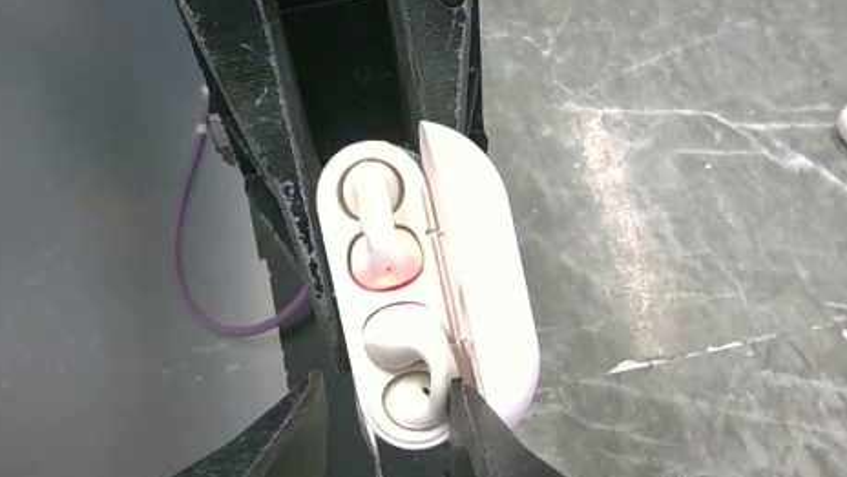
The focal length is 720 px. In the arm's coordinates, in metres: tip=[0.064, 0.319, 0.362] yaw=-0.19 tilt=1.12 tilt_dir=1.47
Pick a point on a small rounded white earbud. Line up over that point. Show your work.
Small rounded white earbud: pixel (406, 337)
Spot straight below the gripper: (387, 401)
Offset right in the image ≈ 0.006 m
Offset up in the image ≈ 0.011 m
Image right, in the arm's axes = (cos(yaw), sin(yaw)) = (cos(-0.19), sin(-0.19)) = (0.982, -0.189)
Image up, in the arm's axes = (-sin(yaw), cos(yaw)) = (0.189, 0.982)
Move = offset right × image right + offset up × image up = 0.006 × (0.982, -0.189) + 0.011 × (0.189, 0.982) = (0.008, 0.010) m
Target = tip + move = (0.064, 0.319) + (0.008, 0.010) = (0.072, 0.329) m
Length of the move = √(0.008² + 0.010²) = 0.013 m
Lined up to begin with (within 0.02 m)? 0.013 < 0.02, so yes
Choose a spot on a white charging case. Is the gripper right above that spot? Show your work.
White charging case: pixel (455, 203)
Spot straight below the gripper: (387, 401)
Offset right in the image ≈ 0.017 m
Offset up in the image ≈ 0.038 m
Image right, in the arm's axes = (cos(yaw), sin(yaw)) = (cos(-0.19), sin(-0.19)) = (0.982, -0.189)
Image up, in the arm's axes = (-sin(yaw), cos(yaw)) = (0.189, 0.982)
Move = offset right × image right + offset up × image up = 0.017 × (0.982, -0.189) + 0.038 × (0.189, 0.982) = (0.024, 0.034) m
Target = tip + move = (0.064, 0.319) + (0.024, 0.034) = (0.088, 0.353) m
Length of the move = √(0.024² + 0.034²) = 0.042 m
Lined up (within 0.02 m)? 0.042 ≥ 0.02, so no
